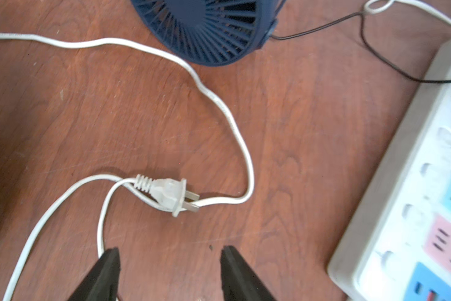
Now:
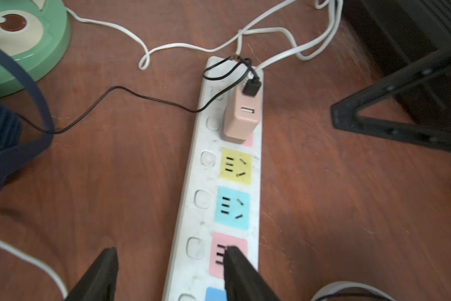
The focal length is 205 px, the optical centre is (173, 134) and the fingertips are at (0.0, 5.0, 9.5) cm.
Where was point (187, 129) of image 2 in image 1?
[401, 98]
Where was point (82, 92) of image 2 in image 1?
[295, 12]
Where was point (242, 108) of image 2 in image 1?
out of view
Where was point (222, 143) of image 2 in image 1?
out of view
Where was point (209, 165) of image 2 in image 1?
[447, 144]
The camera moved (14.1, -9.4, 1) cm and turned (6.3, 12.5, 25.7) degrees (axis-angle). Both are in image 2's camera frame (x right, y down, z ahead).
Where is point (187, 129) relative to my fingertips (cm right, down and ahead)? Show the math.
Match in image 1: (401, 98)
Lens distortion: small
With the camera's turn undone = (401, 98) rotated by (-6.3, -12.5, -25.7) degrees = (291, 57)
Shift in x = 291 - 187 = 104 px
Pixels from centre = 291 - 173 = 118 px
Depth = (focal length * move right - pixels from centre * move ahead) / shift = (205 * 14.1 - 118 * 1) / 104 = (2890.5 - 118) / 104 = 2772.5 / 104 = 26.7 cm
Right of the camera = (x - centre x) * depth / focal length = (187 - 173) * 26.7 / 205 = 1.8 cm
Down from the camera = (y - centre y) * depth / focal length = (129 - 134) * 26.7 / 205 = -0.7 cm
Offset = (right, down, depth) - fingertips = (1.8, -0.7, 26.7) - (0.0, 5.0, 9.5) = (1.8, -5.7, 17.2) cm
Between the fingers? no
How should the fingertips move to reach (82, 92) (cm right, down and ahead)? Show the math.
Match in image 1: (295, 12)
Lens distortion: small
With the camera's turn undone = (295, 12) rotated by (-6.3, -12.5, -25.7) degrees = (187, 21)
Shift in x = 187 - 82 = 105 px
Pixels from centre = 187 - 173 = 14 px
Depth = (focal length * move right - pixels from centre * move ahead) / shift = (205 * 14.1 - 14 * 1) / 105 = (2890.5 - 14) / 105 = 2876.5 / 105 = 27.4 cm
Right of the camera ~ -12.1 cm
Down from the camera ~ -5.3 cm
Offset = (right, down, depth) - fingertips = (-12.1, -5.3, 27.4) - (0.0, 5.0, 9.5) = (-12.1, -10.3, 17.9) cm
Between the fingers? no
